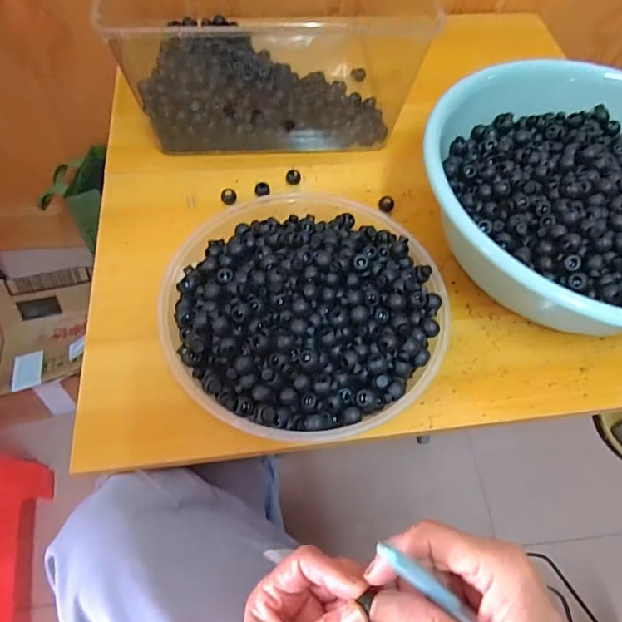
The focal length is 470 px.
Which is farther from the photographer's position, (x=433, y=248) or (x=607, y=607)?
(x=607, y=607)

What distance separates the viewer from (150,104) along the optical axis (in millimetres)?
461

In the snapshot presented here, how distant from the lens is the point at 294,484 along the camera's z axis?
0.795 metres

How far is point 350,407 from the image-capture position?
0.348 metres

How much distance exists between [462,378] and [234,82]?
393mm

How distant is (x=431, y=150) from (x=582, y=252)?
0.483ft

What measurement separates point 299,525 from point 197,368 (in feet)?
1.758

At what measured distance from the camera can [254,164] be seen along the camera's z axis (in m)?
0.513

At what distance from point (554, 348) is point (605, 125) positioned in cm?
24.4

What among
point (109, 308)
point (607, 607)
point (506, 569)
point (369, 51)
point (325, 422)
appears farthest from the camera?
point (607, 607)

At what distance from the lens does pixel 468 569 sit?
231mm

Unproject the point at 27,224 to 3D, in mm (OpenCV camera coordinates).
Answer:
(-625, -191, 1042)

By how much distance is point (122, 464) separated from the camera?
340 mm

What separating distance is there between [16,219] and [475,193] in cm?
99.2

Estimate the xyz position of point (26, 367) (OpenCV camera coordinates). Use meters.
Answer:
(-0.465, 0.093, 0.773)

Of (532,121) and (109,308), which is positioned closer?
(109,308)

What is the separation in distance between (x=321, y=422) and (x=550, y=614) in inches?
6.78

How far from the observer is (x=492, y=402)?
0.385 metres

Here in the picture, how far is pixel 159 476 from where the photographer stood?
1.163ft

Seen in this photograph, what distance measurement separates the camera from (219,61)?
1.824ft

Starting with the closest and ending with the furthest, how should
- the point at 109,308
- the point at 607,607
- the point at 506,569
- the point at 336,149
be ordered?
the point at 506,569 < the point at 109,308 < the point at 336,149 < the point at 607,607

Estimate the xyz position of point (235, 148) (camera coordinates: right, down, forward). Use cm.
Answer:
(-8.0, -17.3, 50.3)
